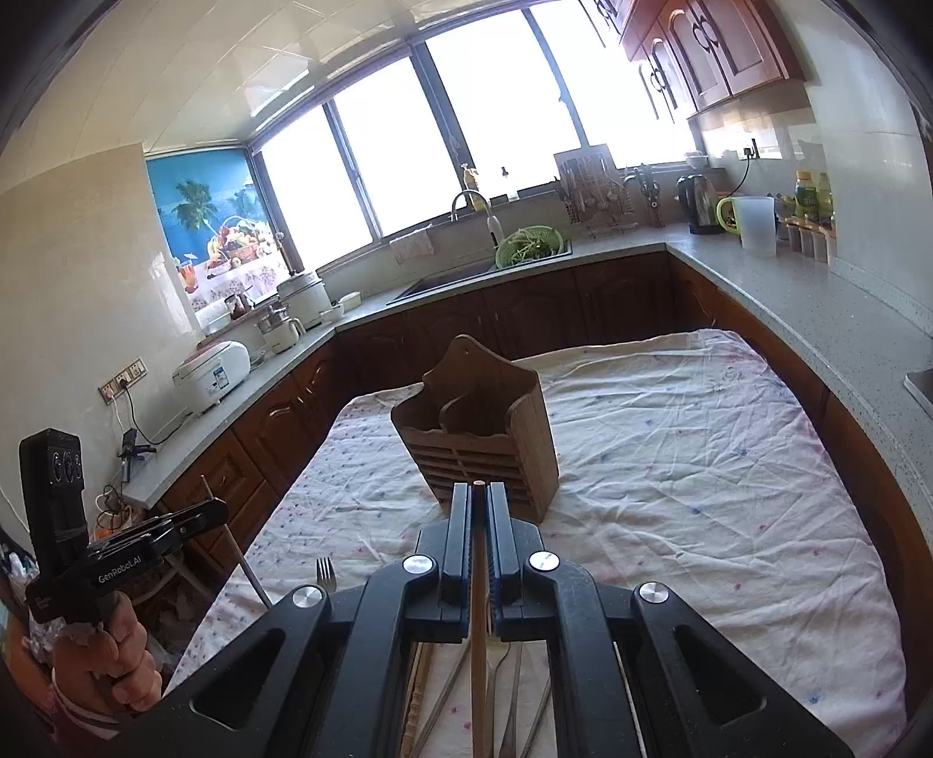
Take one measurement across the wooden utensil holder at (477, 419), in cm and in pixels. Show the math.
Real size ≈ 18.6 cm
Edge pixels: (410, 397), (557, 476)
Apparent size = √((557 − 410)² + (476 − 397)²) = 167 px
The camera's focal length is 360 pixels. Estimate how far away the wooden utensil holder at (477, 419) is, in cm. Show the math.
Depth = focal length × real size / apparent size = 360 × 18.6 / 167 = 40.1 cm
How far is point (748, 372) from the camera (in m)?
0.413
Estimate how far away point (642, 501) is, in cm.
32.9
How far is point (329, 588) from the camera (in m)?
0.358
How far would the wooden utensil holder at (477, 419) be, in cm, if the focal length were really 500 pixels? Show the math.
Depth = focal length × real size / apparent size = 500 × 18.6 / 167 = 55.7 cm
